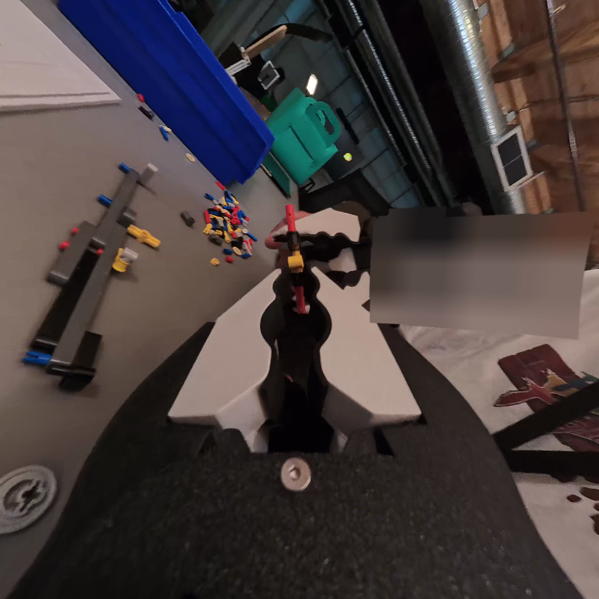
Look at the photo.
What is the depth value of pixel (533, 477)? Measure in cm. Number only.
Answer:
19.7
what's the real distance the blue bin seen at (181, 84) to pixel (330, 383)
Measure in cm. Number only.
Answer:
45.5
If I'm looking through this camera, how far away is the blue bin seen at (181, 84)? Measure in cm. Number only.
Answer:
34.6
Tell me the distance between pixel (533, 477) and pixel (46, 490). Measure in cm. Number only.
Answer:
30.3
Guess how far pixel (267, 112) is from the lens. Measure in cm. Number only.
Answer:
264.0
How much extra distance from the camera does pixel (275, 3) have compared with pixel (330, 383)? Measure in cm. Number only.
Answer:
472.8
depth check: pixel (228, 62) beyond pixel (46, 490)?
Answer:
Yes
